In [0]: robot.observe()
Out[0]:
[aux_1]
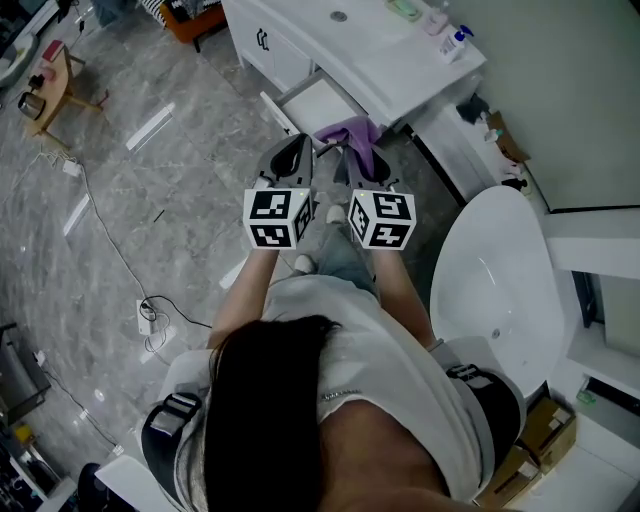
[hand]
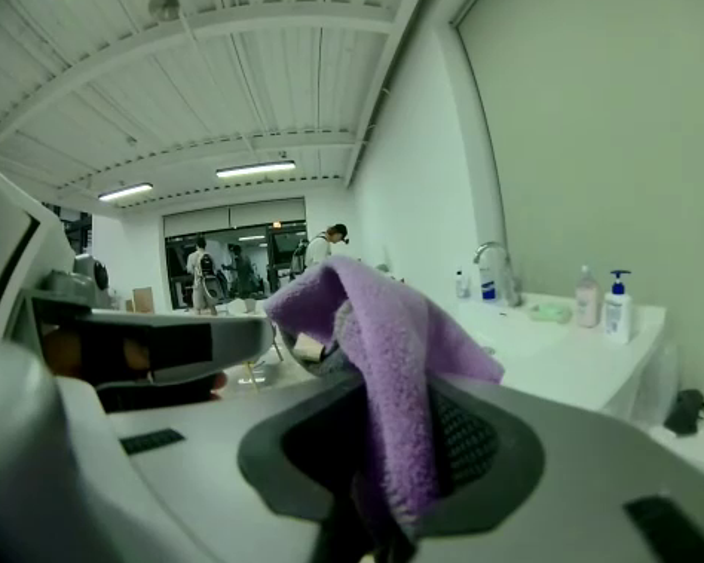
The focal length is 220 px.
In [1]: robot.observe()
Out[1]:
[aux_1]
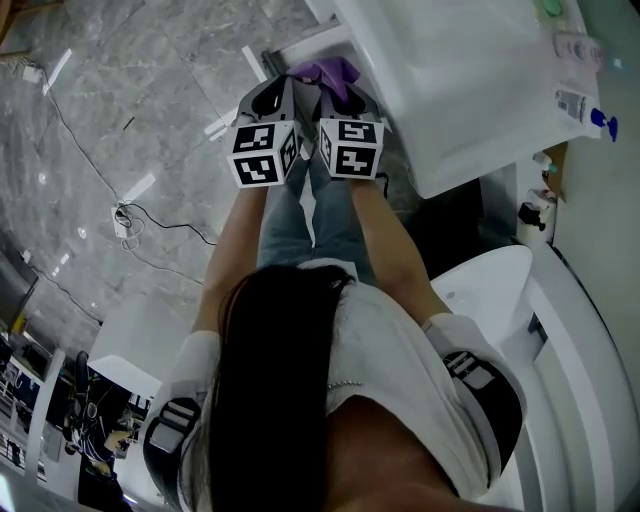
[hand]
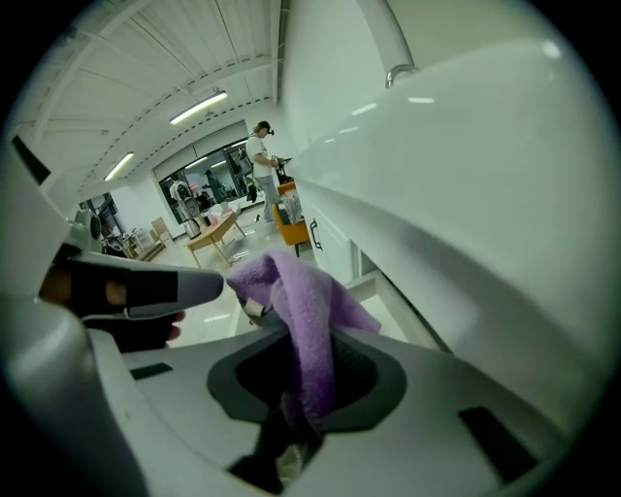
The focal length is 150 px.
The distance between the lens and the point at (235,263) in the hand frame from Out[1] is 157 centimeters.
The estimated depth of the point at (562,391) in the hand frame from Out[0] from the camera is 24 centimeters.
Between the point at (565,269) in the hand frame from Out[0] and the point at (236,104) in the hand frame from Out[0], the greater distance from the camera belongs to the point at (236,104) in the hand frame from Out[0].
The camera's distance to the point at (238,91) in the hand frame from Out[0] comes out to 181 centimeters.
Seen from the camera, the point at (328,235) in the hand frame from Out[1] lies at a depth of 37 centimeters.
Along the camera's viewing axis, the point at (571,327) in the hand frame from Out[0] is 44 centimeters out.
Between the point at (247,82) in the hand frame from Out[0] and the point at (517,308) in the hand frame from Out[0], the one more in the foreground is the point at (517,308) in the hand frame from Out[0].
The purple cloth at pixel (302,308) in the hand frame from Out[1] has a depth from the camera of 9 centimeters.
